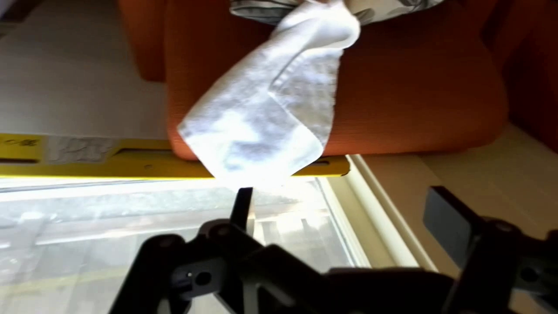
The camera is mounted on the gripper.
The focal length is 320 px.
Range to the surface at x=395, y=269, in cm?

9.9 centimetres.

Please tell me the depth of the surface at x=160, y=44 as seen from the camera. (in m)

0.591 metres.

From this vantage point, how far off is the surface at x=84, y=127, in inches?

20.8 inches.

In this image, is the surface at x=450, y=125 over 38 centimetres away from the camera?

Yes.

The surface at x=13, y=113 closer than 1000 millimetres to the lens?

Yes.

